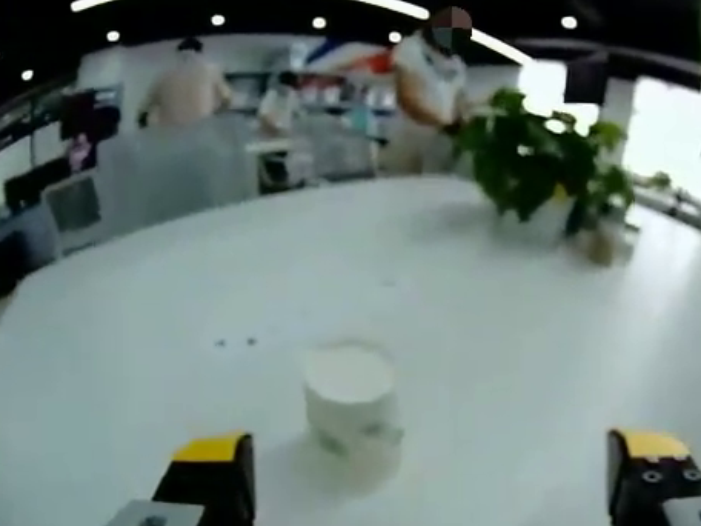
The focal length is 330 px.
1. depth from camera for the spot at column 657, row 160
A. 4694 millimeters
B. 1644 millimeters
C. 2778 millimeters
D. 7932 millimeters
C. 2778 millimeters
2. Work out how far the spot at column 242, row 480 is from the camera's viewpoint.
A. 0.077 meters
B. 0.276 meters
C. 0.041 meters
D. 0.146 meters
A. 0.077 meters
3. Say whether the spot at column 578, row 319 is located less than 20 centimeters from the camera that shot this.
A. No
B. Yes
A. No
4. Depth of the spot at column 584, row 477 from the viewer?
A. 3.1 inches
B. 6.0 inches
B. 6.0 inches
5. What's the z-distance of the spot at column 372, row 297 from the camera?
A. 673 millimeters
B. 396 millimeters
B. 396 millimeters
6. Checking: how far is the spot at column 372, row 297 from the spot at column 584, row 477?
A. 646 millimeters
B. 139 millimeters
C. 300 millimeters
C. 300 millimeters
